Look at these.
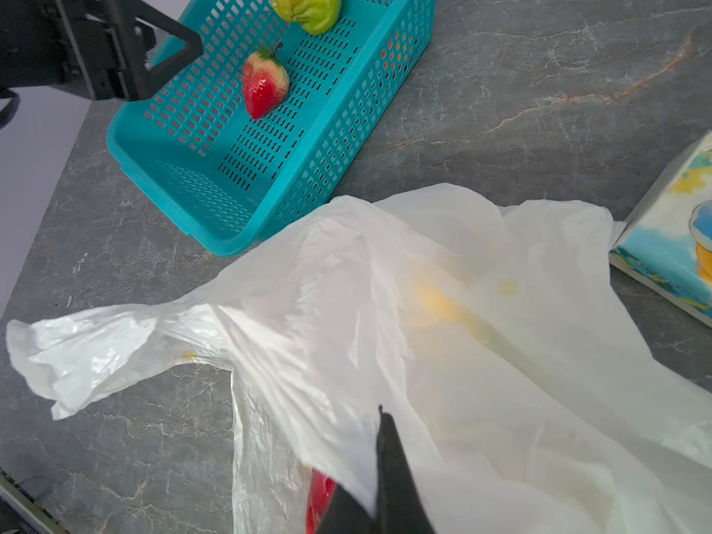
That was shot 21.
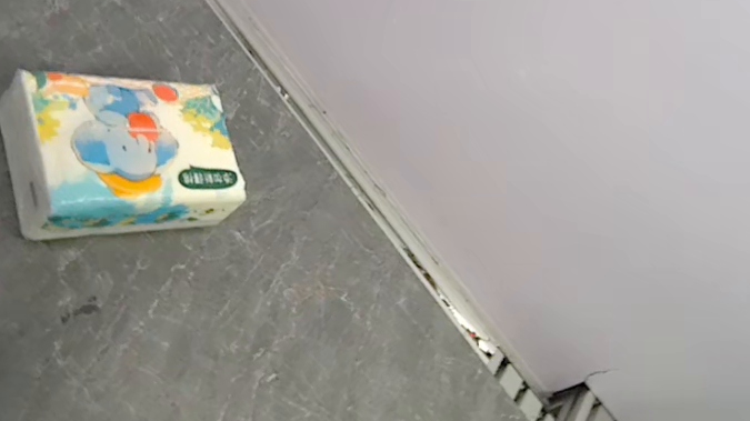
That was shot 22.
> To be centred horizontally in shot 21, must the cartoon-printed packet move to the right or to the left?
Left
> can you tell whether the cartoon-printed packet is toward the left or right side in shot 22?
Left
